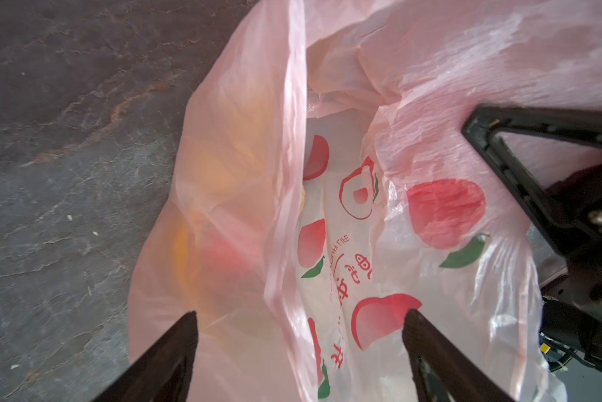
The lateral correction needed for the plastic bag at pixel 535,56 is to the right.
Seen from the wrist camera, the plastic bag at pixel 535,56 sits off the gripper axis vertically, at 0.089 m up.
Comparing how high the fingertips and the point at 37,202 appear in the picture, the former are lower.
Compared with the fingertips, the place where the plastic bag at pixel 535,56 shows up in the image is higher.
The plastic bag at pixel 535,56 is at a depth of 0.103 m.
